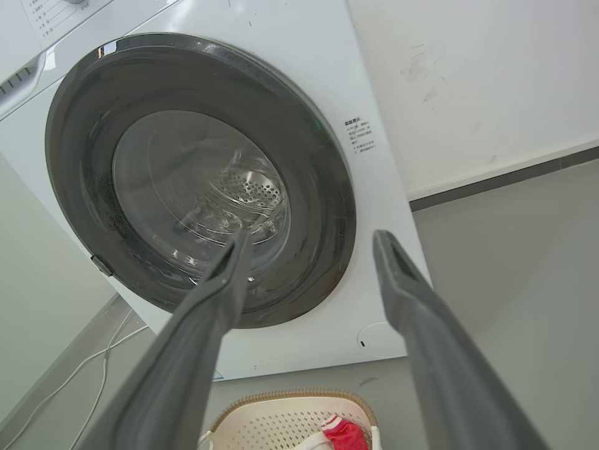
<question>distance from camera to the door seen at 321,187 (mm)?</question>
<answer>Close to 401 mm.</answer>
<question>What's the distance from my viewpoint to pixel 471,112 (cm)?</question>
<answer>Roughly 88.7 cm from the viewpoint.</answer>
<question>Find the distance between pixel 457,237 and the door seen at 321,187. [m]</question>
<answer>My estimate is 0.665 m.</answer>
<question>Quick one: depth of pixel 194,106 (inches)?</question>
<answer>Somewhere near 15.5 in.</answer>
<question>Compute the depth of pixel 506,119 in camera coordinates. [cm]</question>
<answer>The camera is 88.4 cm from pixel 506,119.</answer>
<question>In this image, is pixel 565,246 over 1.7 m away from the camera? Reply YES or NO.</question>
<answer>NO</answer>
